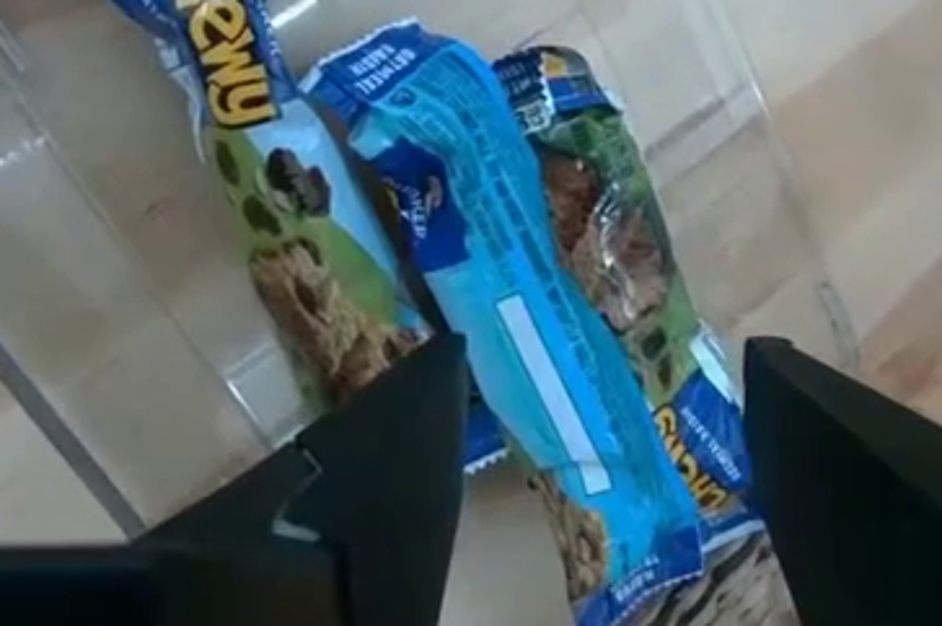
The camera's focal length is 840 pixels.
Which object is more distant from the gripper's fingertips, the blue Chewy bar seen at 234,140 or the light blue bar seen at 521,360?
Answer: The blue Chewy bar.
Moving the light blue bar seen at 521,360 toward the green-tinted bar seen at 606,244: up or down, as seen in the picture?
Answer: Up.
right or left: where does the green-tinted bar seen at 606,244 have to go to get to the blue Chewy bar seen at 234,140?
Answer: Left.
